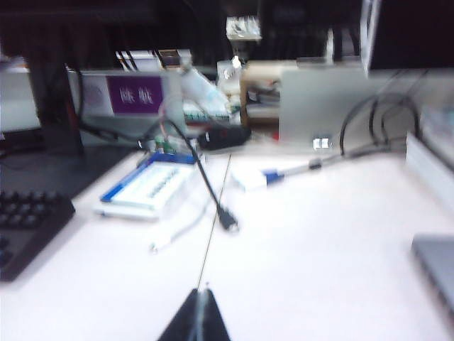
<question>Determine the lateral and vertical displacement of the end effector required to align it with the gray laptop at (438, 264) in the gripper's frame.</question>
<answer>Right by 0.215 m, down by 0.161 m</answer>
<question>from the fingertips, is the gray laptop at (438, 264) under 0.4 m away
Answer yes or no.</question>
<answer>Yes</answer>
